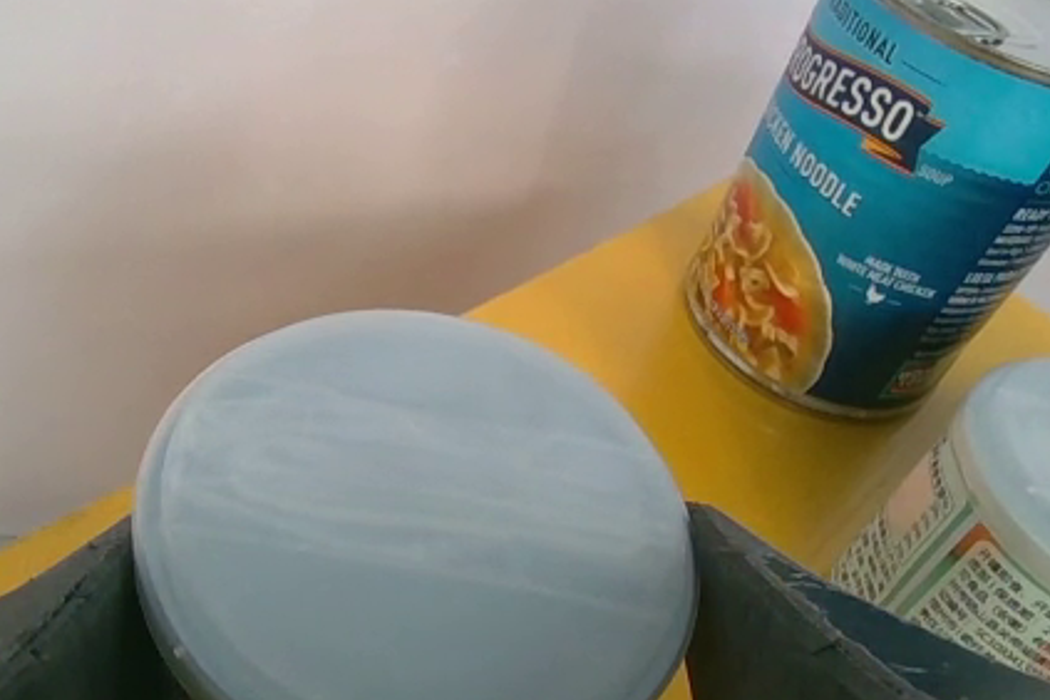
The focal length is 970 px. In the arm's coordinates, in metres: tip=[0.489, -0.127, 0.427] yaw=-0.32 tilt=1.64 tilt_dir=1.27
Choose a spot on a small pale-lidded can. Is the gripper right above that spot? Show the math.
Small pale-lidded can: at (410, 537)
Spot straight below the gripper: (427, 534)
Gap right in the picture ≈ -0.006 m
Gap up in the picture ≈ -0.017 m
Picture right, in the arm's axes = (cos(yaw), sin(yaw)) = (cos(-0.32), sin(-0.32)) = (0.949, -0.315)
Picture up, in the arm's axes = (-sin(yaw), cos(yaw)) = (0.315, 0.949)
Move = gap right × picture right + gap up × picture up = -0.006 × (0.949, -0.315) + (-0.017) × (0.315, 0.949) = (-0.011, -0.014) m
Goal = tip + move = (0.489, -0.127) + (-0.011, -0.014) = (0.478, -0.141) m
Distance to move = √((-0.011)² + (-0.014)²) = 0.018 m
Lined up (within 0.02 m)? 0.018 < 0.02, so yes
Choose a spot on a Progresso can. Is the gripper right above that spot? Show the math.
Progresso can: at (971, 75)
Spot straight below the gripper: (427, 534)
Gap right in the picture ≈ 0.112 m
Gap up in the picture ≈ 0.108 m
Picture right, in the arm's axes = (cos(yaw), sin(yaw)) = (cos(-0.32), sin(-0.32)) = (0.949, -0.315)
Picture up, in the arm's axes = (-sin(yaw), cos(yaw)) = (0.315, 0.949)
Move = gap right × picture right + gap up × picture up = 0.112 × (0.949, -0.315) + 0.108 × (0.315, 0.949) = (0.140, 0.067) m
Goal = tip + move = (0.489, -0.127) + (0.140, 0.067) = (0.629, -0.060) m
Distance to move = √(0.140² + 0.067²) = 0.155 m
Lined up (within 0.02 m)? 0.155 ≥ 0.02, so no
